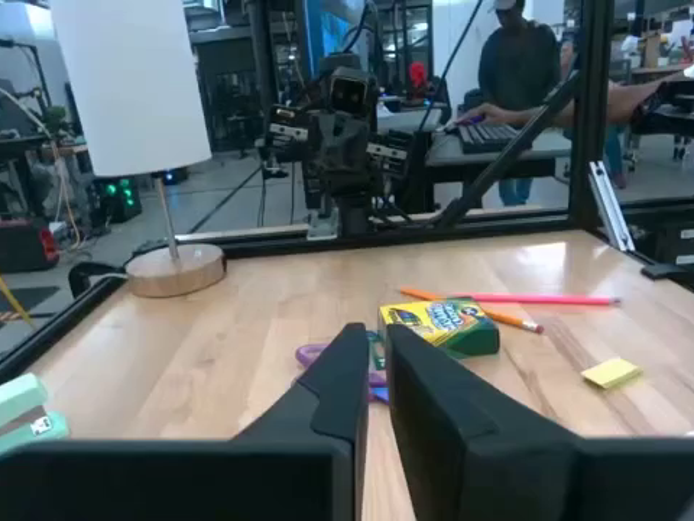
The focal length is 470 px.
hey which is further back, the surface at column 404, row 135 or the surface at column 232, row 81 the surface at column 232, row 81
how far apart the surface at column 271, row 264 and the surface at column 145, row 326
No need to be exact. approx. 23 cm
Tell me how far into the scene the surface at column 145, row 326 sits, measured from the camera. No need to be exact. approx. 56 cm
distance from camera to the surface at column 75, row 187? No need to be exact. approx. 438 cm
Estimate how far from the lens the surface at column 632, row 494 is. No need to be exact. approx. 4 cm
